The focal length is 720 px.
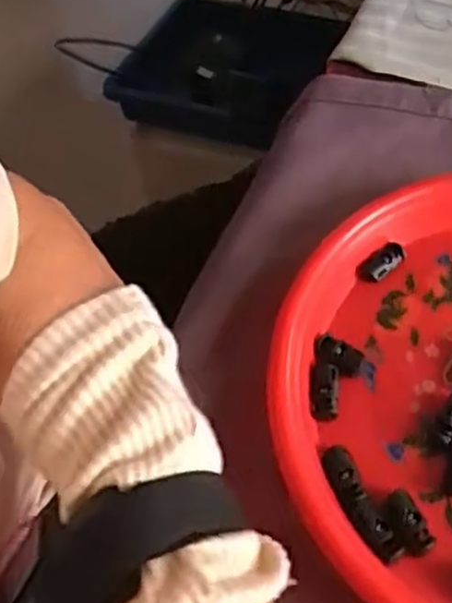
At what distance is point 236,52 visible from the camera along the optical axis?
947mm

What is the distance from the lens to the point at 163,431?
27.7cm

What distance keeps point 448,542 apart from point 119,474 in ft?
0.523

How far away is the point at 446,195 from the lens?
423 millimetres

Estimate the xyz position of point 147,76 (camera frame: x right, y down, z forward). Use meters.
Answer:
(-0.107, -0.303, 0.965)

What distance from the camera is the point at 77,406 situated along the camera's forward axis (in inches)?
11.24

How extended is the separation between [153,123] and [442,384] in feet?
2.269

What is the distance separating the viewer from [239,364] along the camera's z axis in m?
0.433

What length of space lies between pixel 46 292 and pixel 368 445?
0.173m

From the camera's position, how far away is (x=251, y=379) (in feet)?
1.408

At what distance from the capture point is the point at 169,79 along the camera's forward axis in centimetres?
96.5

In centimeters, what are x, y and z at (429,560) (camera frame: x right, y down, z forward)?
(9.1, 11.1, 33.9)

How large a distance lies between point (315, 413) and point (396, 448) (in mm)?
43

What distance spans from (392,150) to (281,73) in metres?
0.430

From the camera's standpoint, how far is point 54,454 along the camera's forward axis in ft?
0.943

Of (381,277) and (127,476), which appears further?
(381,277)

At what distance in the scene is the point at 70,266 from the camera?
0.304m

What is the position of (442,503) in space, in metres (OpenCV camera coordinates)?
(0.100, 0.090, 0.347)

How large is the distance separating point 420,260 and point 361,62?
19.4 centimetres
